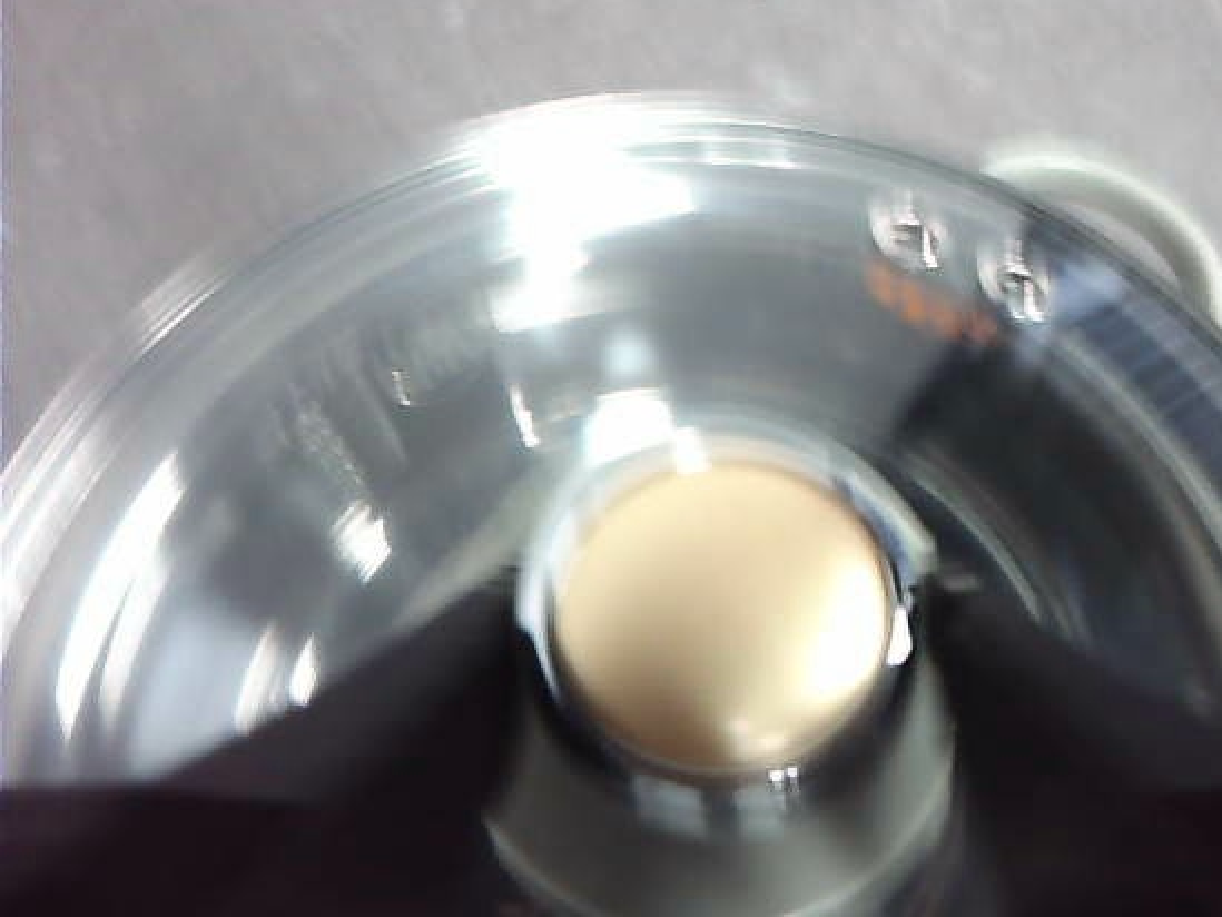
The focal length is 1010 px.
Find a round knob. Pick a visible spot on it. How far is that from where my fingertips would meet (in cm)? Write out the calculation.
Where the fingertips would meet: pixel (728, 588), depth ≈ 13.3 cm
Round knob: pixel (724, 599), depth ≈ 10.5 cm
Forward = object depth − fingertip depth = 10.5 − 13.3 = -2.8 cm
Right of the fingertips ≈ 0.0 cm
Down from the fingertips ≈ -0.4 cm
Straight-line distance = √(forward² + right² + down²) = √((-2.8)² + 0.0² + (-0.4)²) = 2.8 cm
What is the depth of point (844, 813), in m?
0.112
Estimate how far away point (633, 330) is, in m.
0.219
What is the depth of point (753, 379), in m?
0.225
